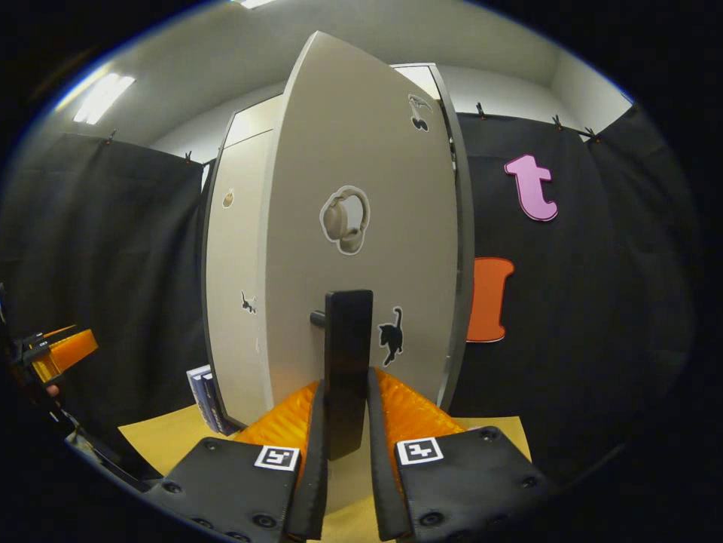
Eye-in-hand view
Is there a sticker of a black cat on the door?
Yes, there is.
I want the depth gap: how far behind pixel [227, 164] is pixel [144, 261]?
18 in
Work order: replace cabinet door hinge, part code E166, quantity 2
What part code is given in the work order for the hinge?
E166
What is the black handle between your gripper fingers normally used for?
It is normally gripped to pull or push a door open or closed.
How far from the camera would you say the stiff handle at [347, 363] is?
5 in
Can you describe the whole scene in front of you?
A pale cabinet-like unit with an open door stands in front of black curtains, and small stickers decorate its surfaces. Your gripper's orange and black fingers are around a black handle on the door. A pink letter and an orange letter shape hang on the dark curtain to the right, and fluorescent lighting is visible on the ceiling.
